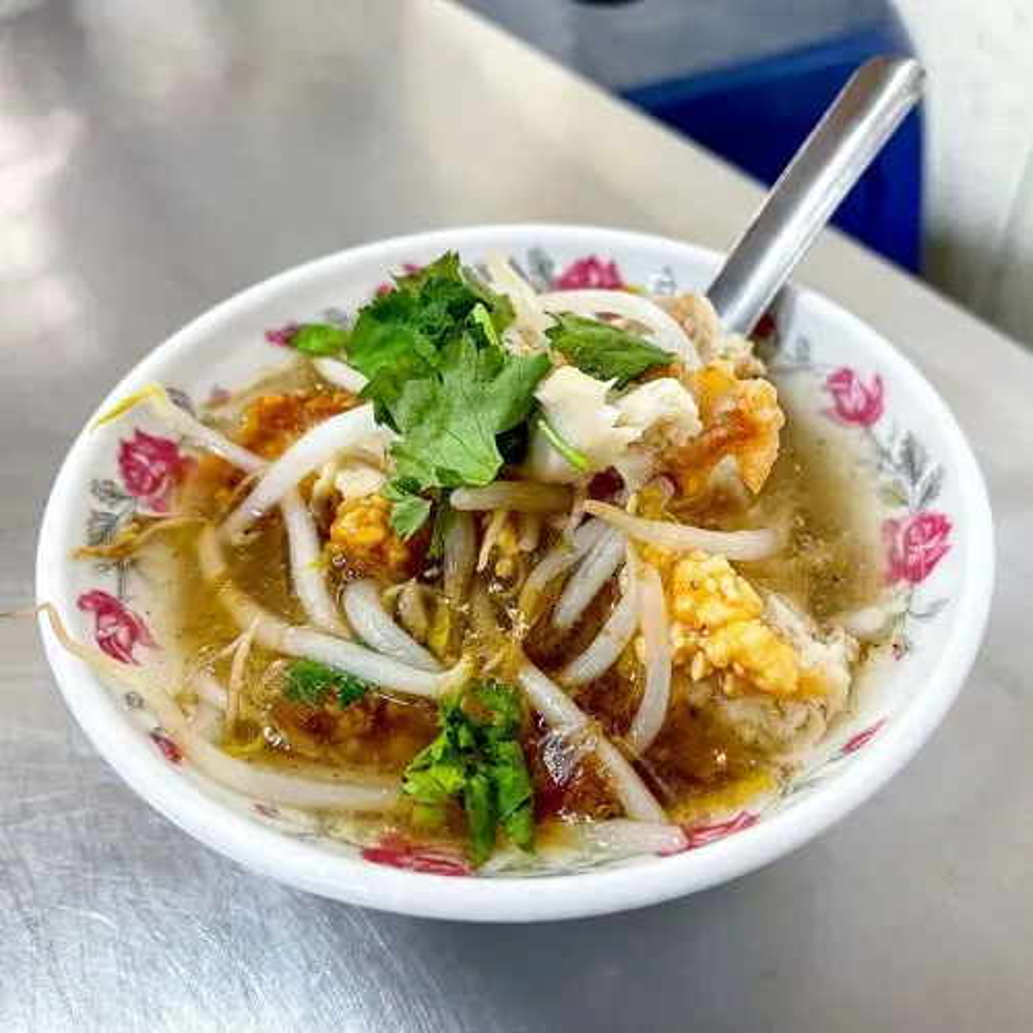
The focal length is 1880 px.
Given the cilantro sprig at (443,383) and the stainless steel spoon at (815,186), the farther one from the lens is the stainless steel spoon.
